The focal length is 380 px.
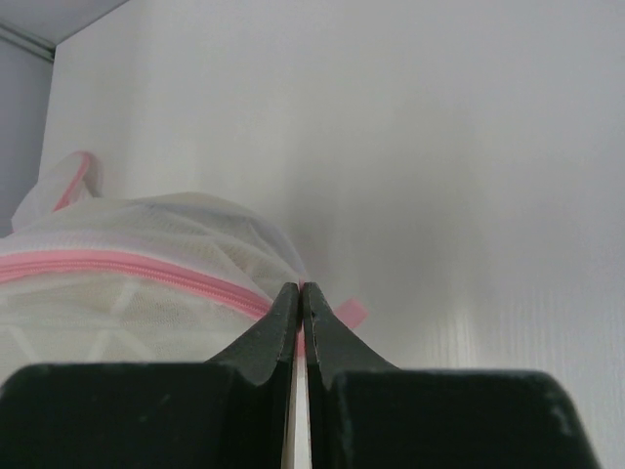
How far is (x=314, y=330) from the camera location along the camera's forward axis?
96 mm

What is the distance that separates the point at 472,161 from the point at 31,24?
823mm

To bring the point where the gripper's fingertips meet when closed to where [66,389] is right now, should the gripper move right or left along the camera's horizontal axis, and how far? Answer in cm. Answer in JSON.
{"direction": "left", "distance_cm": 1.7}

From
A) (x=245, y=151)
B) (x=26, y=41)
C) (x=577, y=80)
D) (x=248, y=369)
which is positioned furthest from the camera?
(x=26, y=41)

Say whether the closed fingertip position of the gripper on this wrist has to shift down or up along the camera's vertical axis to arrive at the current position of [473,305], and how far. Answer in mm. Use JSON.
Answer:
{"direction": "down", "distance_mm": 27}

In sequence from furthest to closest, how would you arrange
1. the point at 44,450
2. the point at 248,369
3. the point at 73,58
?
the point at 73,58 > the point at 248,369 > the point at 44,450

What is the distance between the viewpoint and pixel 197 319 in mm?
169

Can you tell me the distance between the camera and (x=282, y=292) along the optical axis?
132mm

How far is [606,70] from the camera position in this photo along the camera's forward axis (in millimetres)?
244

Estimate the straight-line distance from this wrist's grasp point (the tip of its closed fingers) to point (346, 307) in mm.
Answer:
167

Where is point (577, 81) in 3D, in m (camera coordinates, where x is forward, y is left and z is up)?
(0.252, -0.177, 0.104)

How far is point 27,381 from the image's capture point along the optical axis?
0.03m

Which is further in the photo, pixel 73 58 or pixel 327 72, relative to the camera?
pixel 73 58

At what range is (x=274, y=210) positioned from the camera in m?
0.37

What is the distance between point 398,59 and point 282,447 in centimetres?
33.2

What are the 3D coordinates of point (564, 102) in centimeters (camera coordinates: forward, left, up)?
(25.4, -17.0, 9.1)

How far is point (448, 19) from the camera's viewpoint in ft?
1.01

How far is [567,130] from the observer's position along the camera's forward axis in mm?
251

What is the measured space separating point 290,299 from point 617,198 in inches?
8.92

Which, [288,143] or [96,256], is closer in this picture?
[96,256]

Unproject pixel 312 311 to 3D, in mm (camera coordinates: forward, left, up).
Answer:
(112, 0, -21)

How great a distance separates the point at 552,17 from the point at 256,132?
0.882ft

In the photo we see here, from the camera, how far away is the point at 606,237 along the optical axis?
0.23m

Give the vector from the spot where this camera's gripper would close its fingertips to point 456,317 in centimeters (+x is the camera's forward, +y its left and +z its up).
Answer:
(12.2, -10.6, -3.6)

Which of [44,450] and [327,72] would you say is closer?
[44,450]

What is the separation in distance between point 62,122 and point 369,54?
57.3 centimetres

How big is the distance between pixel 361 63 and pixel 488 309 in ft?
0.78
